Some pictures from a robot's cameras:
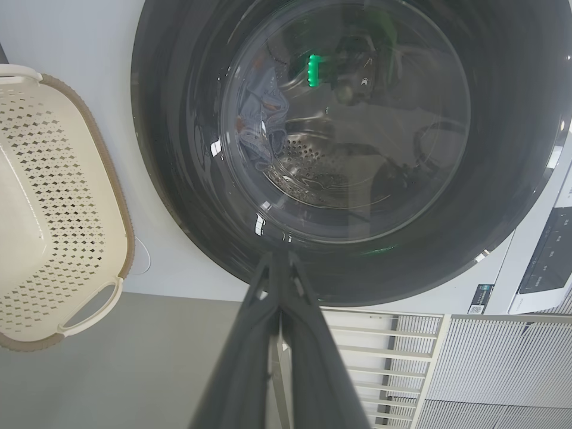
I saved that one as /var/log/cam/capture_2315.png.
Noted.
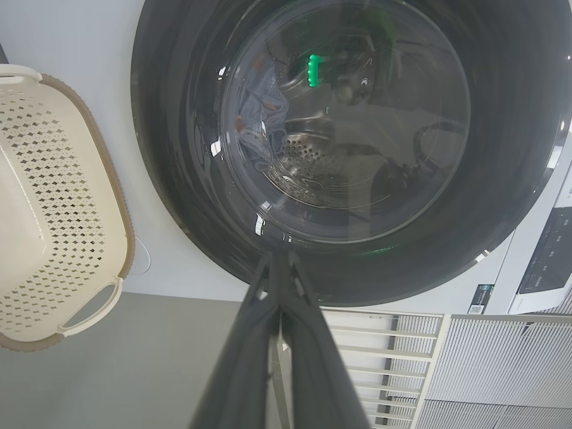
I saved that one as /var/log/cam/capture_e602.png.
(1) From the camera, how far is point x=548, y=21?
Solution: 23.3 cm
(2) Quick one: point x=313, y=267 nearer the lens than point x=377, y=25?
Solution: No
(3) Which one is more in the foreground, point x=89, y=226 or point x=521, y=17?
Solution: Point x=521, y=17
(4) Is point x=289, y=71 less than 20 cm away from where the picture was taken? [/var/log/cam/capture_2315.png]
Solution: No
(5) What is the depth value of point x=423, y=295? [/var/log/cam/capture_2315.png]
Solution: 44.1 cm
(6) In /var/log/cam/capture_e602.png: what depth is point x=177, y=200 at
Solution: 37.7 cm
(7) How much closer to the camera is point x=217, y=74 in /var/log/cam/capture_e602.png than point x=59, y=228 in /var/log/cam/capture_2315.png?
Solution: 11.7 cm
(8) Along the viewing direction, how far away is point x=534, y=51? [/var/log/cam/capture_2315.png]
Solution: 24.4 cm
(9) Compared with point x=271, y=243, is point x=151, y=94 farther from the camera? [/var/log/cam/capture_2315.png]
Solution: No
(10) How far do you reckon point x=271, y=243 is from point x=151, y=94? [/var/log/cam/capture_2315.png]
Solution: 23.4 cm
